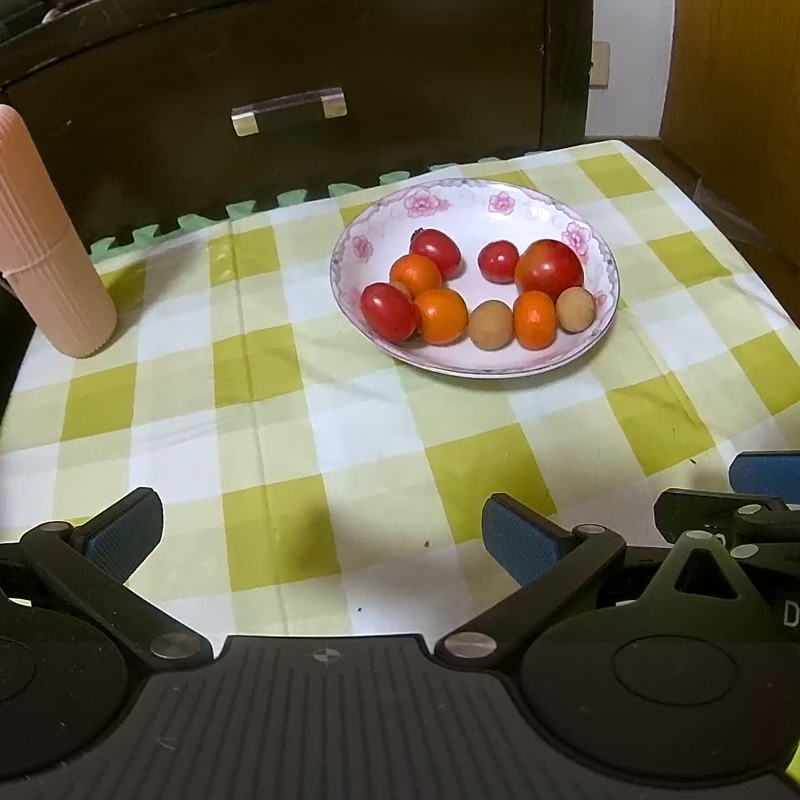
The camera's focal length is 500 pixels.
The distance separating the red tomato at pixel (392, 315) and the red fruit at pixel (548, 267) is roughly 10.2 cm.
The true width of the red tomato at pixel (392, 315) is 3.5 cm.
The picture puts the cloth at pixel (325, 478) at a depth of 26.3 cm.
In camera coordinates, the red fruit at pixel (548, 267) has a depth of 27.0 cm.
